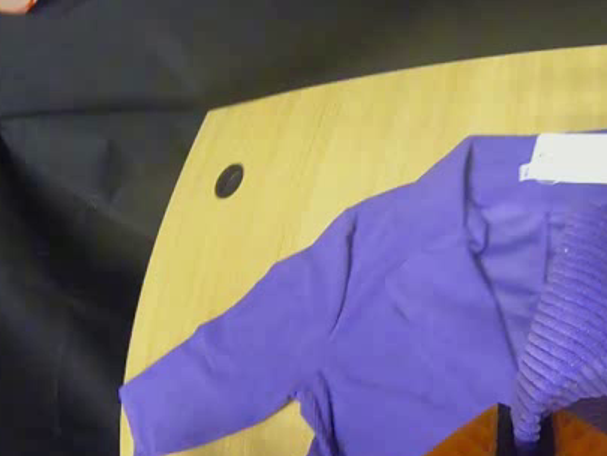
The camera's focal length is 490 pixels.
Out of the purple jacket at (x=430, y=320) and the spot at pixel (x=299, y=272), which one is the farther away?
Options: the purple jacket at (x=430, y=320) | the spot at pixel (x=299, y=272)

the spot at pixel (x=299, y=272)

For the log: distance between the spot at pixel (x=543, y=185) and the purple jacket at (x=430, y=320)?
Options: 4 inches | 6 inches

6 inches

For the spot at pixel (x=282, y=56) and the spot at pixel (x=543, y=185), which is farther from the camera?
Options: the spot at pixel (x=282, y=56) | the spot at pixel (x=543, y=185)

the spot at pixel (x=282, y=56)

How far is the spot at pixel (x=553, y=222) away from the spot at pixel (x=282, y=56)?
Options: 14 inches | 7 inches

14 inches

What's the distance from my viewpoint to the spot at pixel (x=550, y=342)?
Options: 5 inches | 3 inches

5 inches

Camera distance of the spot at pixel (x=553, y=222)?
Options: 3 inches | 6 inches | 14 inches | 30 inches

14 inches

